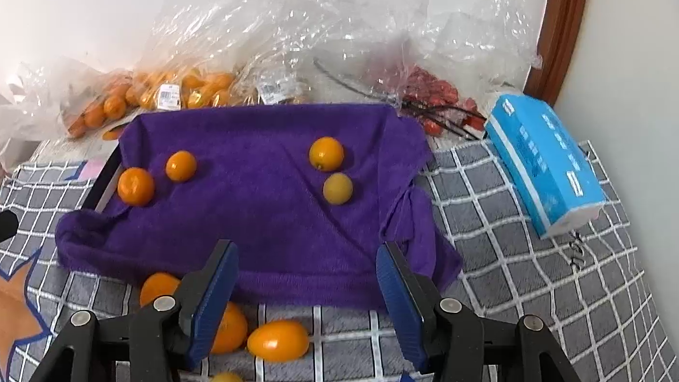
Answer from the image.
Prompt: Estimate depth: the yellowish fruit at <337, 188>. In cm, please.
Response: It's about 26.1 cm away.

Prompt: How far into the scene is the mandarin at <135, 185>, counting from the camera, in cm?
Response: Depth: 26.5 cm.

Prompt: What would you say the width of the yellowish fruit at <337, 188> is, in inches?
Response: I'd estimate 1.1 in.

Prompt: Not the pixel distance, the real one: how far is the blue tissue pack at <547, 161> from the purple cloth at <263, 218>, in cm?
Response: That's roughly 27.6 cm.

